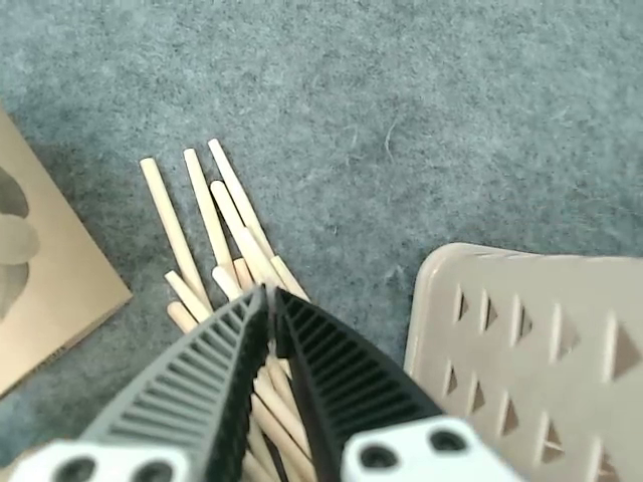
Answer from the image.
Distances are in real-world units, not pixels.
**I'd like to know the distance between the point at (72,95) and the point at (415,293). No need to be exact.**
17 cm

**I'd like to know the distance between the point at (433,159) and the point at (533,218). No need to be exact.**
6 cm

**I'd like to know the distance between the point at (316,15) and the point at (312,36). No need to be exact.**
1 cm

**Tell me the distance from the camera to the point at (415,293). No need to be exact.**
20 cm

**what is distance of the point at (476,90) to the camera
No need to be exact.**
22 cm

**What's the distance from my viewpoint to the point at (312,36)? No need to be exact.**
21 cm

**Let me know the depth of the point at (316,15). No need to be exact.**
21 cm

